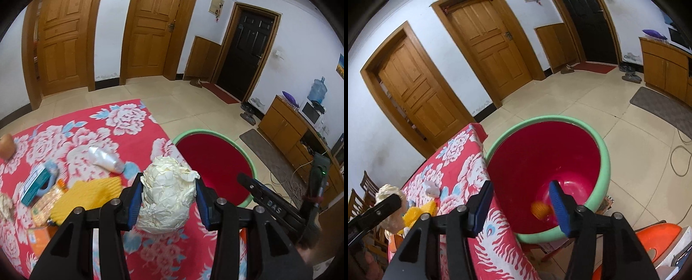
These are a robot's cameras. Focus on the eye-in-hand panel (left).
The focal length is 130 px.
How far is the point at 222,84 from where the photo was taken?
247.1 centimetres

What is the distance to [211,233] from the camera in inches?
6.82

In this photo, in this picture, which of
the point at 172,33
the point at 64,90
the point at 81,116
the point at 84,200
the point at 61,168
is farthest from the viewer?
the point at 172,33

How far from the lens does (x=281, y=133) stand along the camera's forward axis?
1.215 meters

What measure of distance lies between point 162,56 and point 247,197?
2.345 metres

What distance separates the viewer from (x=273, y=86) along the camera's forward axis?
1499 mm

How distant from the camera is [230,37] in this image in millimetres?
1777

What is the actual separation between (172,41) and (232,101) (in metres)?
1.449

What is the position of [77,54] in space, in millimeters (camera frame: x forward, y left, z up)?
(1085, 1186, 1134)

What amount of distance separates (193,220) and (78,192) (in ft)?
0.605

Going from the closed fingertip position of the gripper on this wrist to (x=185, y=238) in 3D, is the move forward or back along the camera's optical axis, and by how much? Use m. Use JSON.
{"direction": "forward", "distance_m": 0.033}

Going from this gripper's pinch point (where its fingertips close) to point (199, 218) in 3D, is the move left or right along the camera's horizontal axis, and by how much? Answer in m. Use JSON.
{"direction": "right", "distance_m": 0.049}

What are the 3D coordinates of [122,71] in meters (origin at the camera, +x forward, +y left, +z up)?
(1.525, 0.656, 0.959)

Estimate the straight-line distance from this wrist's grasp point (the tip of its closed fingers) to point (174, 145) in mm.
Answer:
195

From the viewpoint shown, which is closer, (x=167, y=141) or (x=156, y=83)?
(x=167, y=141)

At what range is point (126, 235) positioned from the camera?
150 millimetres

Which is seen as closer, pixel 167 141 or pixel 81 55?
pixel 167 141

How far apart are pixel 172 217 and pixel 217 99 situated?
2.158m

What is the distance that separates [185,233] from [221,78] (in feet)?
9.602

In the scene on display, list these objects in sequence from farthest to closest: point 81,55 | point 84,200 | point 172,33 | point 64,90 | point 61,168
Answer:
point 172,33 > point 64,90 > point 81,55 > point 61,168 > point 84,200

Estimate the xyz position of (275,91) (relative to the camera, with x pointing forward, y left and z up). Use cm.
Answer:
(150.6, -168.5, 81.5)

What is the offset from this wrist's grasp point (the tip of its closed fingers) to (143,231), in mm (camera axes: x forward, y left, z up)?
(30, 39, -97)

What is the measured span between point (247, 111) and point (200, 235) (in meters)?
2.210

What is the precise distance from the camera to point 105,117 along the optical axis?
317 millimetres

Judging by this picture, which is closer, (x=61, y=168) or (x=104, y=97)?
(x=61, y=168)

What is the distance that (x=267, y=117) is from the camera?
1372 mm

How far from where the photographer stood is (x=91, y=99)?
4.289ft
